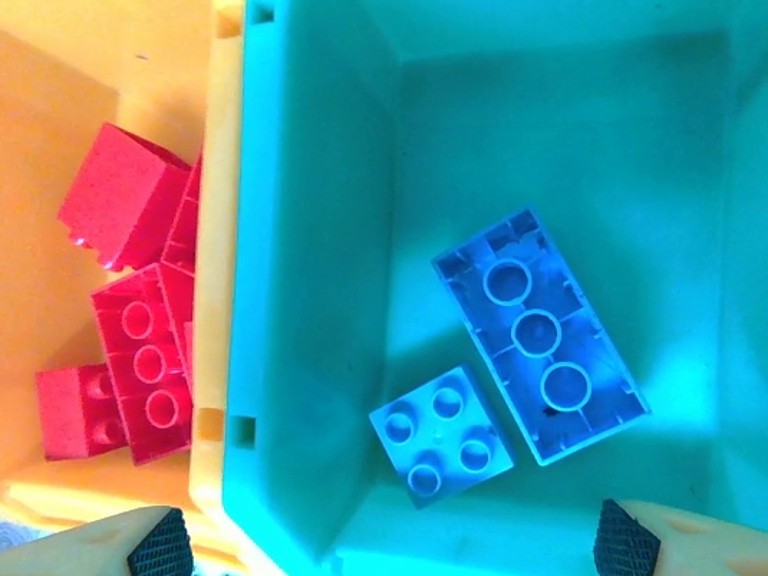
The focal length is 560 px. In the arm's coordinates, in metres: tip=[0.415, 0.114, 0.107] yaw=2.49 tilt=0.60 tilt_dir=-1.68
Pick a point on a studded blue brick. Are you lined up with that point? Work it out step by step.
Studded blue brick: pixel (562, 377)
Spot straight below the gripper: (469, 458)
Offset right in the picture ≈ 0.025 m
Offset up in the picture ≈ 0.023 m
Picture right, in the arm's axes = (cos(yaw), sin(yaw)) = (cos(2.49), sin(2.49)) = (-0.795, 0.606)
Picture up, in the arm's axes = (-sin(yaw), cos(yaw)) = (-0.606, -0.795)
Move = offset right · picture right + offset up · picture up = 0.025 · (-0.795, 0.606) + 0.023 · (-0.606, -0.795) = (-0.034, -0.003) m
New position = tip + move = (0.415, 0.114) + (-0.034, -0.003) = (0.381, 0.111) m
Length of the move = √((-0.034)² + (-0.003)²) = 0.034 m
Lined up (within 0.02 m)? 0.034 ≥ 0.02, so no
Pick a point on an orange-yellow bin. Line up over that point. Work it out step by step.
Orange-yellow bin: pixel (39, 56)
Spot straight below the gripper: (469, 458)
Offset right in the picture ≈ -0.143 m
Offset up in the picture ≈ 0.133 m
Picture right, in the arm's axes = (cos(yaw), sin(yaw)) = (cos(2.49), sin(2.49)) = (-0.795, 0.606)
Picture up, in the arm's axes = (-sin(yaw), cos(yaw)) = (-0.606, -0.795)
Move = offset right · picture right + offset up · picture up = -0.143 · (-0.795, 0.606) + 0.133 · (-0.606, -0.795) = (0.033, -0.192) m
New position = tip + move = (0.415, 0.114) + (0.033, -0.192) = (0.448, -0.078) m
Length of the move = √(0.033² + (-0.192)²) = 0.195 m
Lined up already (within 0.02 m)? 0.195 ≥ 0.02, so no
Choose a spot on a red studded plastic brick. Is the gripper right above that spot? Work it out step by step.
Red studded plastic brick: pixel (118, 208)
Spot straight below the gripper: (469, 458)
Offset right in the picture ≈ -0.114 m
Offset up in the picture ≈ 0.079 m
Picture right, in the arm's axes = (cos(yaw), sin(yaw)) = (cos(2.49), sin(2.49)) = (-0.795, 0.606)
Picture up, in the arm's axes = (-sin(yaw), cos(yaw)) = (-0.606, -0.795)
Move = offset right · picture right + offset up · picture up = -0.114 · (-0.795, 0.606) + 0.079 · (-0.606, -0.795) = (0.043, -0.132) m
New position = tip + move = (0.415, 0.114) + (0.043, -0.132) = (0.458, -0.018) m
Length of the move = √(0.043² + (-0.132)²) = 0.139 m
Lined up (within 0.02 m)? 0.139 ≥ 0.02, so no
